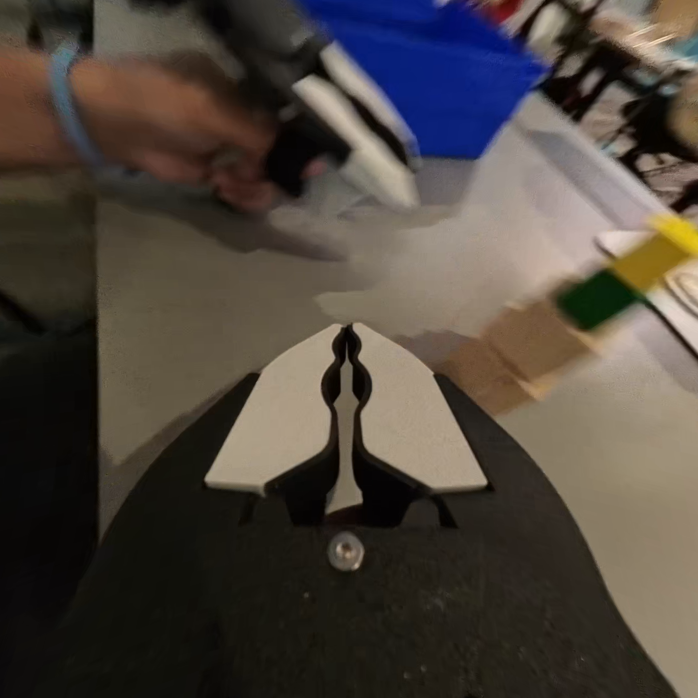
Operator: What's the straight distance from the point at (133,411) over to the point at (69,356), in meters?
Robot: 0.205 meters
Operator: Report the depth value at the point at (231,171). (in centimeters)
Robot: 20.5 centimeters
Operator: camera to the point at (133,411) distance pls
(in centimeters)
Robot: 15.7 centimeters
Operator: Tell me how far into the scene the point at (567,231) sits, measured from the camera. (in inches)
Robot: 14.3 inches
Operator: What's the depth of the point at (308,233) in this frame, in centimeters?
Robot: 25.5 centimeters
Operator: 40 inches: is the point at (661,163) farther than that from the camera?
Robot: yes
